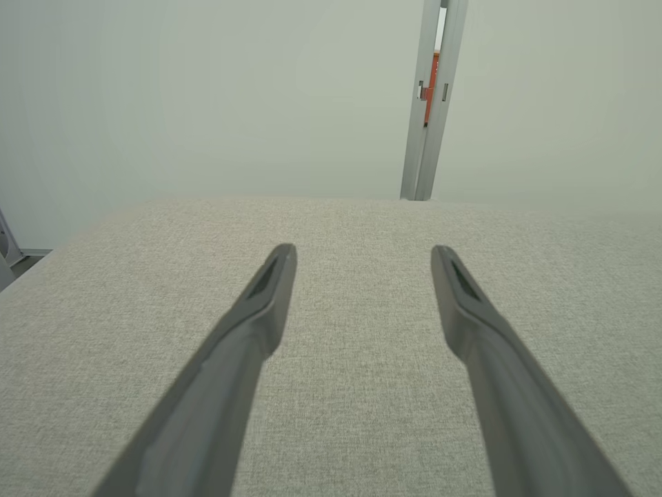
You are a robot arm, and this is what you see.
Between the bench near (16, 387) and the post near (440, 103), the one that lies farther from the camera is the post.
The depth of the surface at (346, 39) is 623 mm.
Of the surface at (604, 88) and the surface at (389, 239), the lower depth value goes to the surface at (389, 239).
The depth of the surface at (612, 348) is 242 mm.
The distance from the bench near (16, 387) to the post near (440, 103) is 746 mm.
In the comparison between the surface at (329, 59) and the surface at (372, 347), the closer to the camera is the surface at (372, 347).
